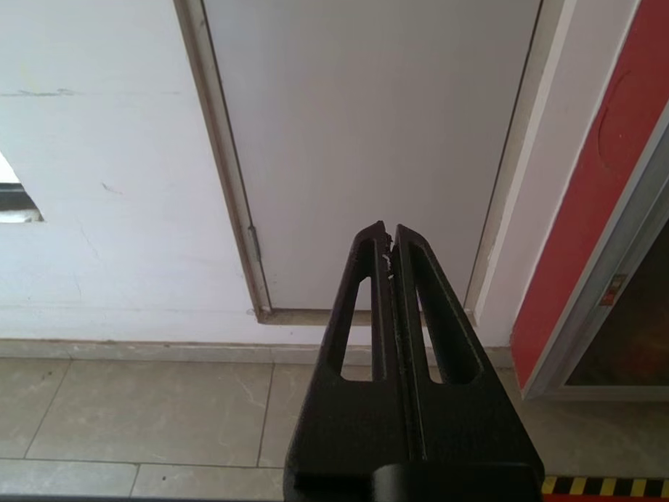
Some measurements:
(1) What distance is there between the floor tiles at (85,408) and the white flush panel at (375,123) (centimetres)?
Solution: 110.0
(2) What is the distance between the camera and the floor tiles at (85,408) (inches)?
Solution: 51.3
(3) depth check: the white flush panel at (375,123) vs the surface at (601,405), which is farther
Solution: surface at (601,405)
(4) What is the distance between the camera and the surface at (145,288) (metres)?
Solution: 1.173
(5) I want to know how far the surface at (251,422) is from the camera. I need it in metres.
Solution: 1.246
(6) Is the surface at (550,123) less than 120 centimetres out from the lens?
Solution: yes
